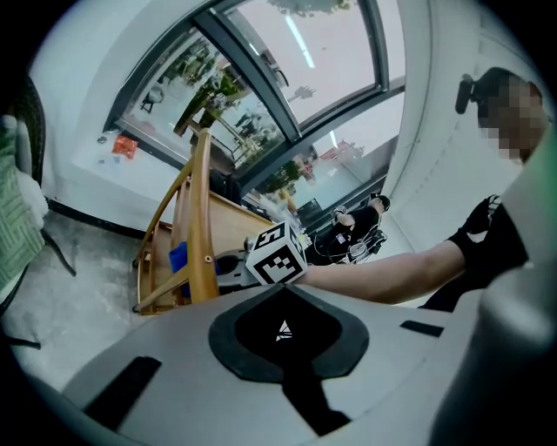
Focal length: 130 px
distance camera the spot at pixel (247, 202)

114.6 cm

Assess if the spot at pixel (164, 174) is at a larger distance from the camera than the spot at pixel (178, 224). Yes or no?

yes

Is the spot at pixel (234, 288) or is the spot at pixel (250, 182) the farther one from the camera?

the spot at pixel (250, 182)

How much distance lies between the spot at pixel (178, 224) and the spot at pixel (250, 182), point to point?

73.9 cm

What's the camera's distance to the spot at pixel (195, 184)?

16.2 cm

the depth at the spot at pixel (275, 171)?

91.3 cm

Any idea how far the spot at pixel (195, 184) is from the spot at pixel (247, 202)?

100.8 cm

